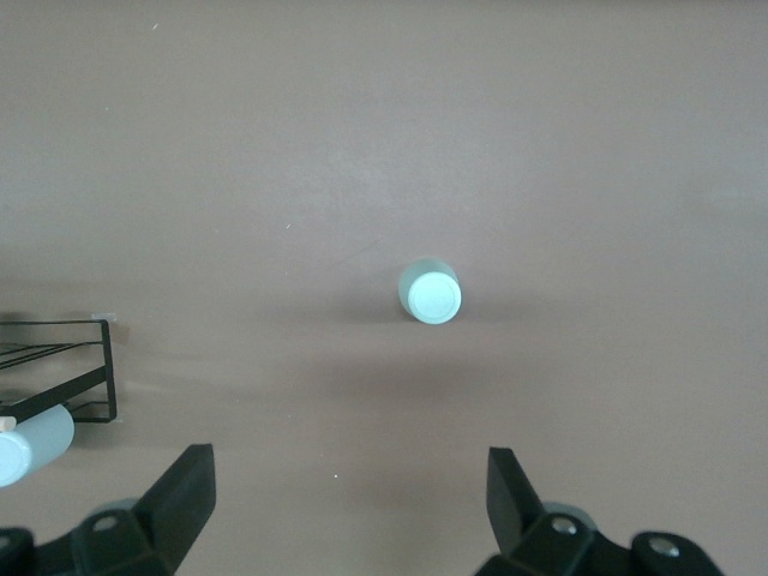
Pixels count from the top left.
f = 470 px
What planar move lines the claw up with the light blue cup seen at (430, 291), no forward motion in cm? -> 5.9cm to the right and 2.0cm up
How far is the light blue cup seen at (430, 291) from where the picture was taken in cm? -> 49.1cm
